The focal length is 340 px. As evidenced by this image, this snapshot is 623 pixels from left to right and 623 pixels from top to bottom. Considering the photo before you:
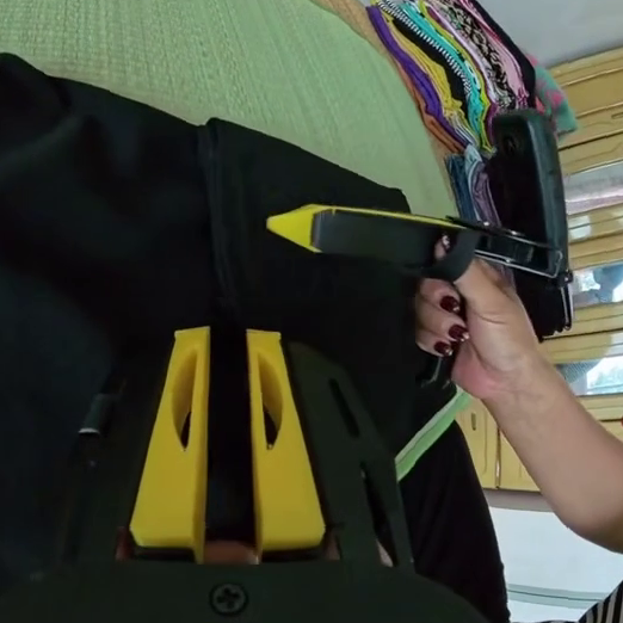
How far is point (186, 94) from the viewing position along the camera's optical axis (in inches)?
9.12

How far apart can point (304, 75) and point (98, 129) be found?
31.7cm

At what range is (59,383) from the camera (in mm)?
129

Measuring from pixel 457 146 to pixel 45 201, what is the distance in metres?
1.058

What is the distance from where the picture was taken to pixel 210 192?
219 mm

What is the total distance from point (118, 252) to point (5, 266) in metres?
0.064

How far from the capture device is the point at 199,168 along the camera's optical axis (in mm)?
218

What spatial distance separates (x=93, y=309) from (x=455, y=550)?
0.519 metres

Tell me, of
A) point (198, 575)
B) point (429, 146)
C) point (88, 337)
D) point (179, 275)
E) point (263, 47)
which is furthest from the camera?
point (429, 146)

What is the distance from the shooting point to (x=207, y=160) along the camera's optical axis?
0.725 ft

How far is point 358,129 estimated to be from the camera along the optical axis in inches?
17.81

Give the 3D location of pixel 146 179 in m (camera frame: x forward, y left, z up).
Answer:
(0.180, 0.096, 0.083)

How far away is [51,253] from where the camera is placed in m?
0.137

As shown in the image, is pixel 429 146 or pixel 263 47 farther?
pixel 429 146

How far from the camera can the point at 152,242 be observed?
18.4 cm

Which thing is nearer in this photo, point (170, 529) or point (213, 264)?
point (170, 529)

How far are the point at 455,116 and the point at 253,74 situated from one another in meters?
0.671

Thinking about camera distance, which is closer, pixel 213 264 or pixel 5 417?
pixel 5 417

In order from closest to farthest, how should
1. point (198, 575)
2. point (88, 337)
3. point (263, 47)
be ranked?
1. point (198, 575)
2. point (88, 337)
3. point (263, 47)

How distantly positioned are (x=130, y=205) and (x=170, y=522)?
17.9 centimetres

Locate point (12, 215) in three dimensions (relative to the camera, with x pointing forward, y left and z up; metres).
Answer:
(0.123, 0.147, 0.055)

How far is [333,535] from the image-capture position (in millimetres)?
60

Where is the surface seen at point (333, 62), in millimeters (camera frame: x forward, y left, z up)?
(462, -55, 390)
